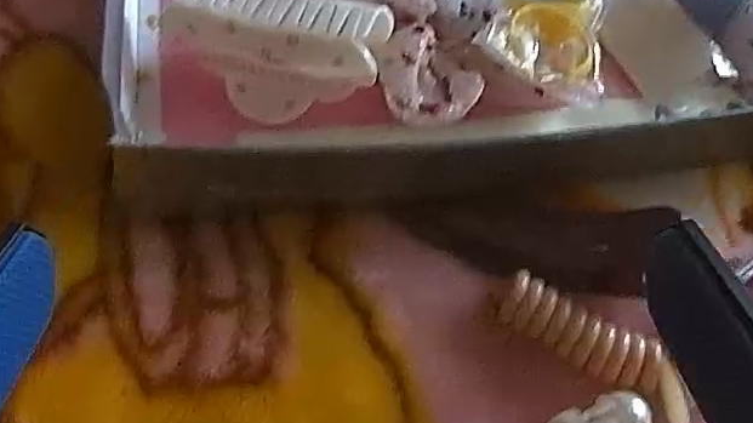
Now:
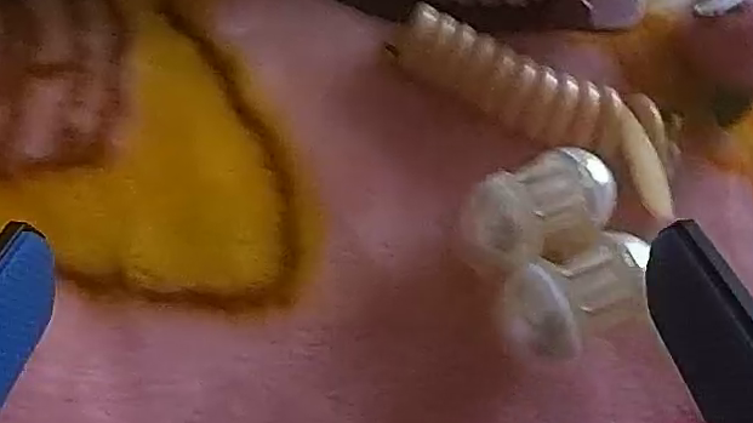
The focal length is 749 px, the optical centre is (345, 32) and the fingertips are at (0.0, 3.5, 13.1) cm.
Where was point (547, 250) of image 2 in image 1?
out of view
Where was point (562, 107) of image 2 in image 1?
[617, 356]
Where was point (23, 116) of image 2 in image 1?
[202, 341]
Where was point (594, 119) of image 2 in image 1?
[641, 365]
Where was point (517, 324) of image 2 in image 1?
out of view
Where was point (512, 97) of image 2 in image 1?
[581, 347]
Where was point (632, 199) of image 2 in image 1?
out of view
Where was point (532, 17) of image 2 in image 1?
[601, 279]
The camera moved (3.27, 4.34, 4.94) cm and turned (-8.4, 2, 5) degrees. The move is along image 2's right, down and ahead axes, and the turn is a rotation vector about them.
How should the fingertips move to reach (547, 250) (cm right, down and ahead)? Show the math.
Same point in image 1: out of view, so can't triangulate
Estimated depth ~ 14.1 cm
Right of the camera ~ 4.0 cm
Down from the camera ~ 4.3 cm
From the fingertips = (right, down, depth) - fingertips = (4.0, 4.3, 14.1) - (0.0, 3.5, 13.1) = (4.0, 0.8, 1.0) cm
Between the fingers? maybe
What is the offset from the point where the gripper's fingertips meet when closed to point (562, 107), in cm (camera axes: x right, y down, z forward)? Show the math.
Same point in image 1: (617, 356)
Lens distortion: too large to triangulate
Estimated depth ~ 16.7 cm
Right of the camera ~ 5.0 cm
Down from the camera ~ 1.7 cm
From the fingertips = (right, down, depth) - fingertips = (5.0, 1.7, 16.7) - (0.0, 3.5, 13.1) = (5.0, -1.8, 3.6) cm
Between the fingers? no
